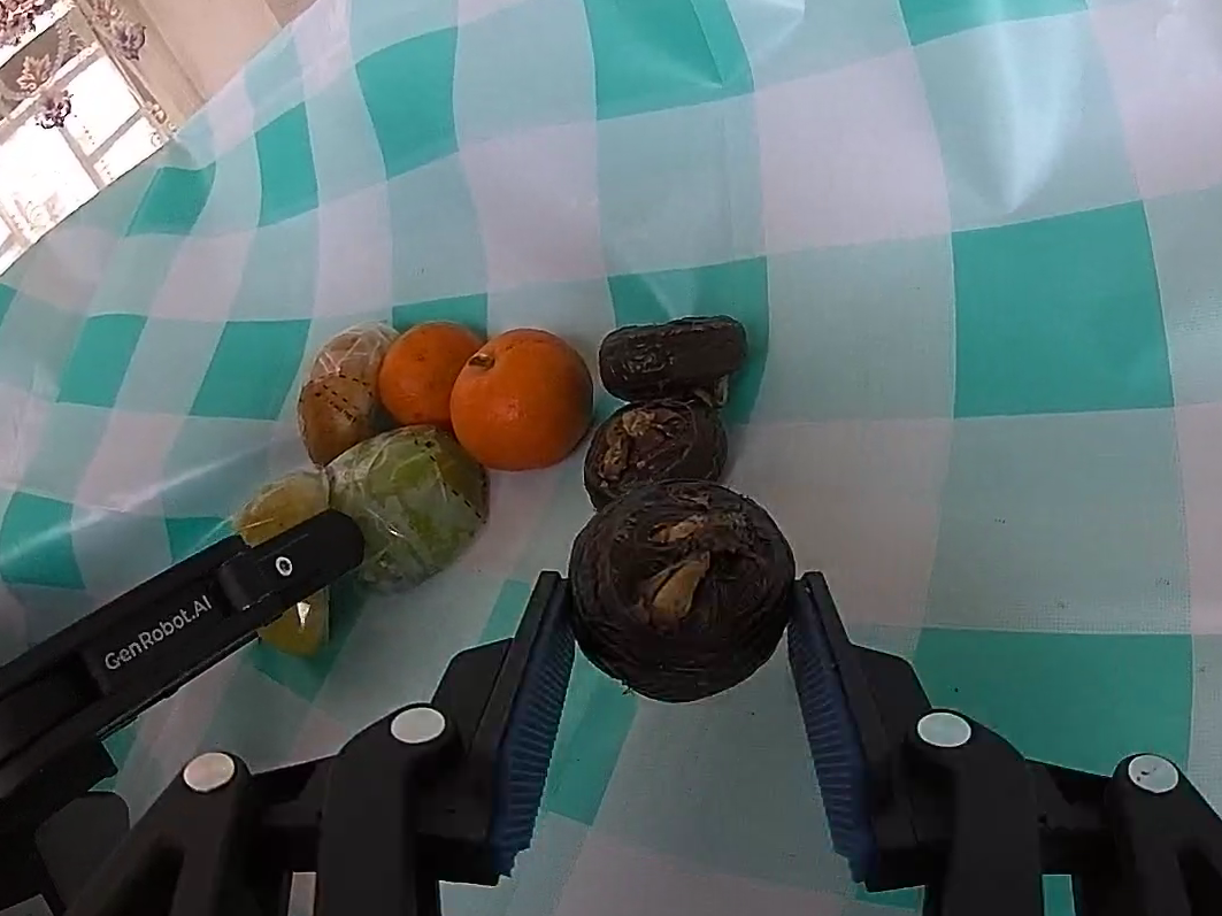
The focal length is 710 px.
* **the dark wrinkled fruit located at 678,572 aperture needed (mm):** 36
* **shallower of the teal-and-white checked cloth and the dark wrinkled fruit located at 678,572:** dark wrinkled fruit
